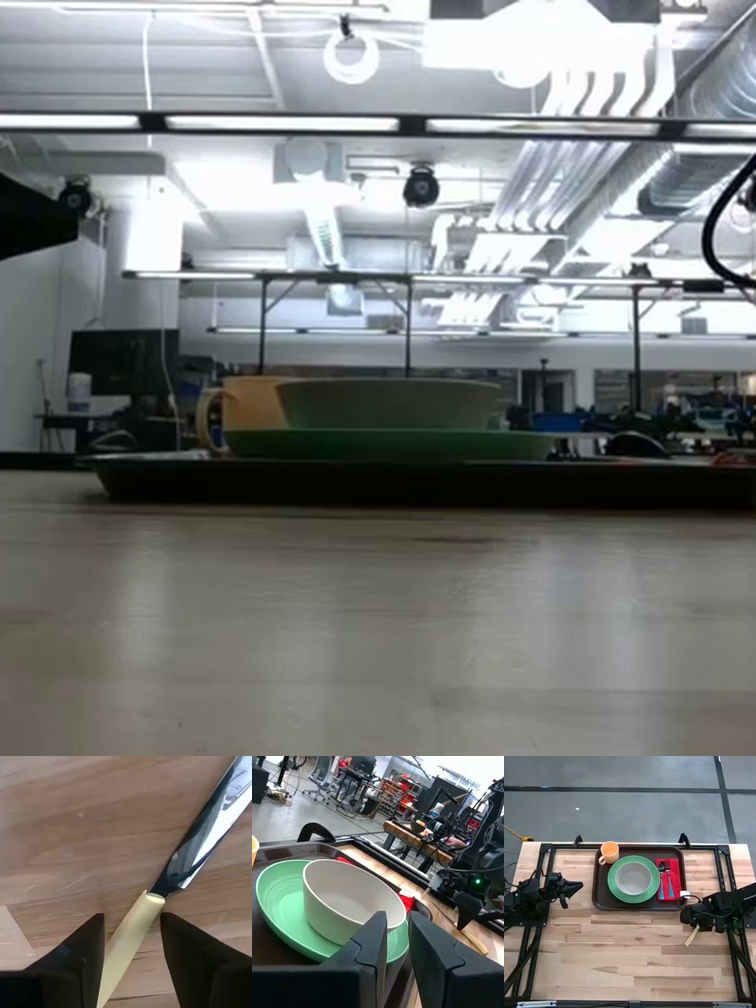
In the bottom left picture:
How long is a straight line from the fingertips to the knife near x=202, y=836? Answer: approximately 4.9 cm
